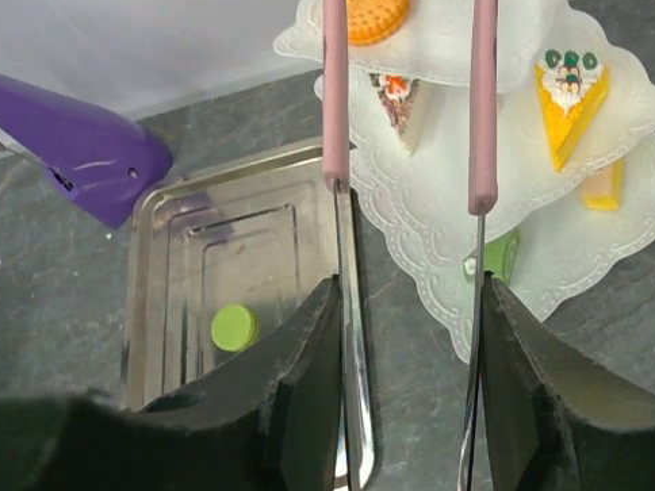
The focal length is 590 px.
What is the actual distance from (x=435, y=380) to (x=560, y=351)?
1.371 ft

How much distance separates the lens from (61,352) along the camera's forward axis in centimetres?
68.1

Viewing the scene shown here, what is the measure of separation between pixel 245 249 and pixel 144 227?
5.27 inches

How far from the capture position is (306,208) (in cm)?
60.5

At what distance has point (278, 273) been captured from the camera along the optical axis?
1.948 ft

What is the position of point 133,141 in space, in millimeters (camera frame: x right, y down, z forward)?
(-204, -112, 662)

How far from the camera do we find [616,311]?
0.447 metres

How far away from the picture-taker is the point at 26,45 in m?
0.678

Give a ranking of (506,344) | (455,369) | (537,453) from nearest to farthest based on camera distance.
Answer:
(537,453) < (506,344) < (455,369)

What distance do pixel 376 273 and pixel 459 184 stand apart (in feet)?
0.589

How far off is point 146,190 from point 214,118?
0.111m

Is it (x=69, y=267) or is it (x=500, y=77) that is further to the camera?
(x=69, y=267)

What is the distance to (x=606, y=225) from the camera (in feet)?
1.507

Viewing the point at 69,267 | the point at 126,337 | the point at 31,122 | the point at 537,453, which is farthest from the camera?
the point at 69,267

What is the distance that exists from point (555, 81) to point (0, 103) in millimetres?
484

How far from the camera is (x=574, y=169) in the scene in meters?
0.360

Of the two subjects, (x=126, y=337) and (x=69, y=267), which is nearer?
(x=126, y=337)

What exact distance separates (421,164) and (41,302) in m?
0.511

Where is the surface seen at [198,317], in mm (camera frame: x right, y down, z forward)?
(-126, 71, 618)

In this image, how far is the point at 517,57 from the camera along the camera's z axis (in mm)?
265

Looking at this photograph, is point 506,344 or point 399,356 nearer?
point 506,344

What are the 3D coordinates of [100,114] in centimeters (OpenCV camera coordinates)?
(-23.2, -13.8, 65.0)

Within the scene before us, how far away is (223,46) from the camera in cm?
67.3
